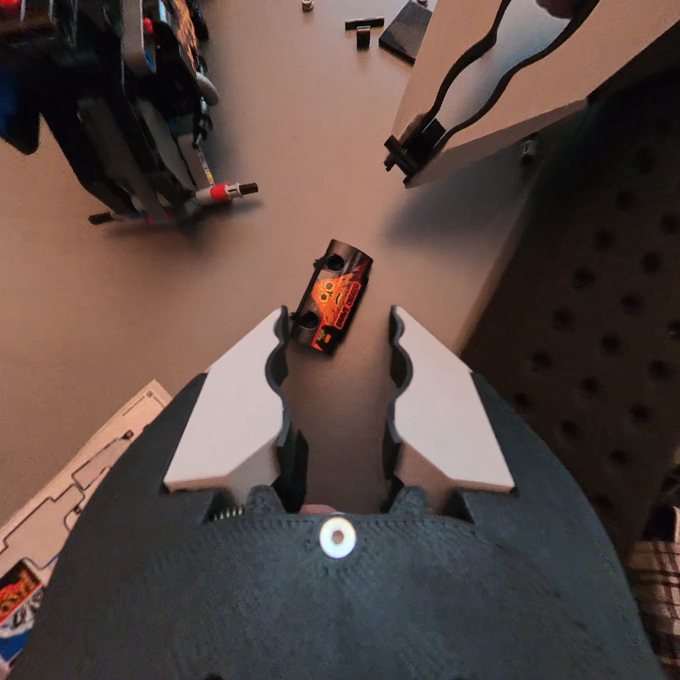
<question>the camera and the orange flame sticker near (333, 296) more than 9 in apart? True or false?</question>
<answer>false</answer>
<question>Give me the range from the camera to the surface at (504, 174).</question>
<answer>It's 6.3 in away.</answer>
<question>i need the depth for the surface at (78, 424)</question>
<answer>About 6.1 in.</answer>
